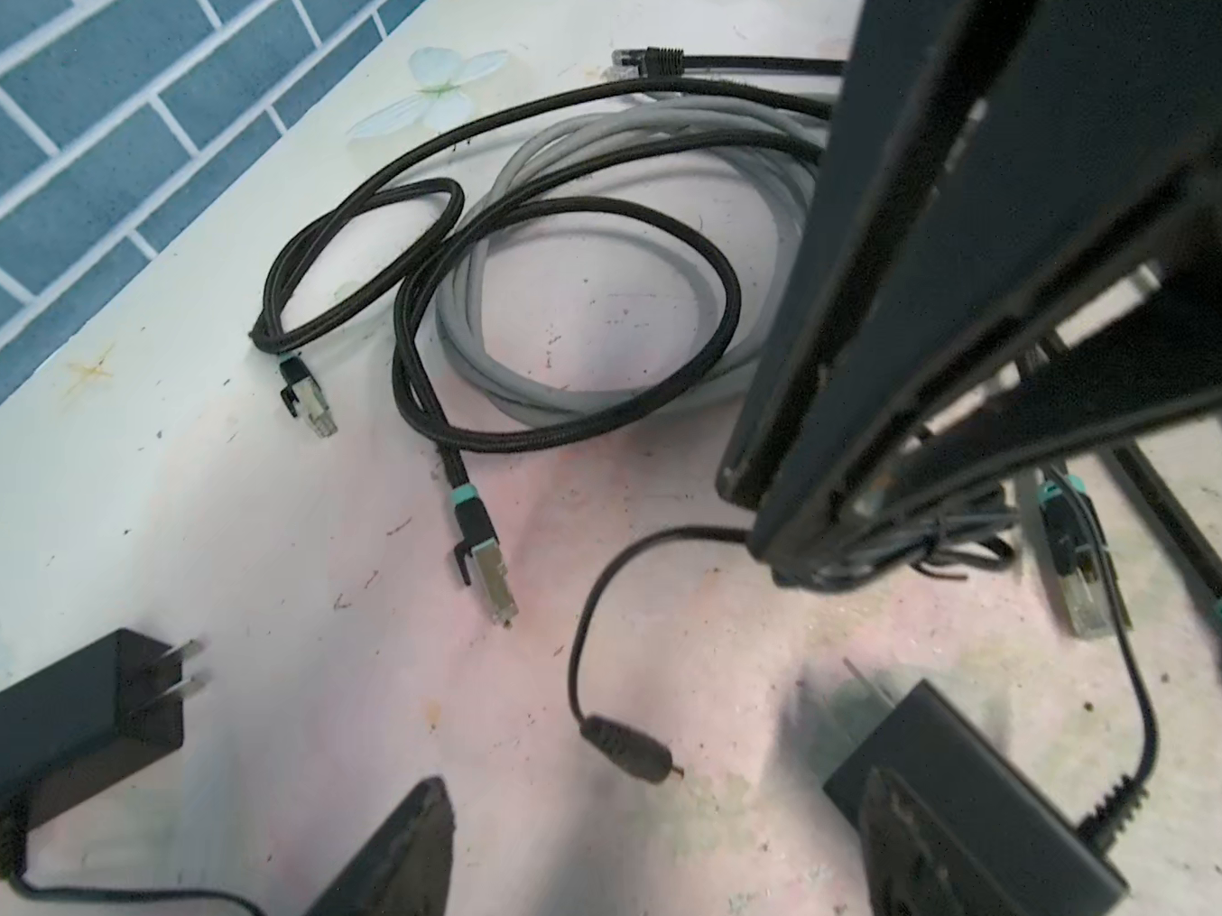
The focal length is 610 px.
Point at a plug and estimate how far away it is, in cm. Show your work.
Pixel: (87, 720)
Edges: (39, 671), (104, 788)
Size in pixels = sqrt((104 - 39)**2 + (788 - 671)**2) = 134 px
Physical size ~ 4.0 cm
Distance = focal length * physical size / size in pixels = 610 * 4.0 / 134 = 18.2 cm
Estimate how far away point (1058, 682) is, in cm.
16.6
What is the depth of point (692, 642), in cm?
18.8
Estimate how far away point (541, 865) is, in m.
0.164
